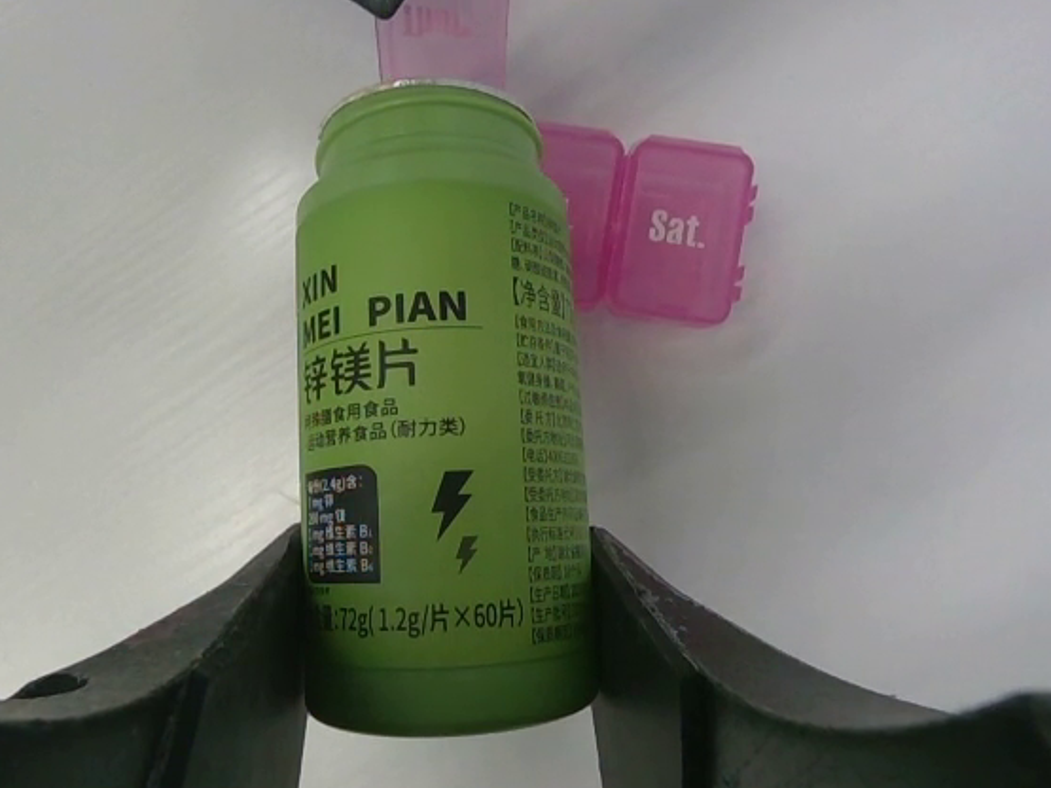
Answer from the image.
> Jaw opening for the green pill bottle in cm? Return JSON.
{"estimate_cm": 4.5}
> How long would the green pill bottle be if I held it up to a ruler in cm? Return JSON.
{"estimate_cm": 10.0}
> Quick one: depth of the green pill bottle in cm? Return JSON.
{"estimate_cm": 10.9}
